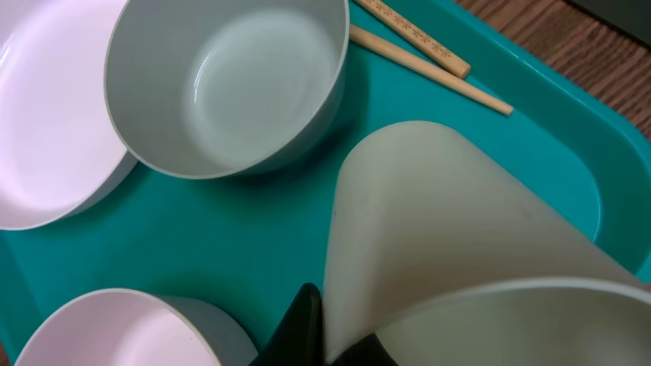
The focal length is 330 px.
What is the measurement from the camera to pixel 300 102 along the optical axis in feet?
0.579

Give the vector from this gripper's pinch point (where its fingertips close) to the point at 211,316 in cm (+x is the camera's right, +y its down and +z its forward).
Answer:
(-5.0, 2.5, 5.1)

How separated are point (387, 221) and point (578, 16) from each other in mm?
153

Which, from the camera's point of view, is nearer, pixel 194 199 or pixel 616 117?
pixel 616 117

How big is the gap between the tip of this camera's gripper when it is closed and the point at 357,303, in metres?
0.036

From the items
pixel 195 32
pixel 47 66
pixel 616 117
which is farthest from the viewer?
pixel 47 66

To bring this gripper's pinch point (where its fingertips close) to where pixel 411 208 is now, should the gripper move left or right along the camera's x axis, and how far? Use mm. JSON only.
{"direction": "right", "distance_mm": 20}

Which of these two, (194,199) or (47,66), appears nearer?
(194,199)

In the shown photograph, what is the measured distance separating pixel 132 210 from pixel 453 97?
7.62 inches

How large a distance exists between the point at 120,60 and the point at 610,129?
21.9cm

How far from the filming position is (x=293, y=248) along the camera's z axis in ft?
0.551

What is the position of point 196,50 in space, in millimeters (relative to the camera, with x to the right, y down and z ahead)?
(-74, -76, 187)

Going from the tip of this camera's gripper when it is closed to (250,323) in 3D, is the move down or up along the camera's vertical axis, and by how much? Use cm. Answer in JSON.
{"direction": "down", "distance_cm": 3.7}

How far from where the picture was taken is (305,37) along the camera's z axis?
18.4 centimetres

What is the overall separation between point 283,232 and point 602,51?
0.558 ft

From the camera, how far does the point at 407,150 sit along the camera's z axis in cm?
10.7

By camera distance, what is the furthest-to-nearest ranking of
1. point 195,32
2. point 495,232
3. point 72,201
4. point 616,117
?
point 72,201, point 195,32, point 616,117, point 495,232

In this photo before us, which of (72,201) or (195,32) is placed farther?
(72,201)

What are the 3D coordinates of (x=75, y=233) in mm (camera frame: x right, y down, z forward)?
(-161, 32, 211)

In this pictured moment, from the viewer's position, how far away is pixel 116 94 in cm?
16.2

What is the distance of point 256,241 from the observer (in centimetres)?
17.4

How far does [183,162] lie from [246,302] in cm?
8.0

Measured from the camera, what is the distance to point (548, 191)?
140mm

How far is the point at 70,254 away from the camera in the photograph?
0.686 ft

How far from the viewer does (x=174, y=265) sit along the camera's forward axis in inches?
7.31

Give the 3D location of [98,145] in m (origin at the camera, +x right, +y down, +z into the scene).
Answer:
(-0.150, -0.025, 0.216)

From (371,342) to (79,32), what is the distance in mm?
297
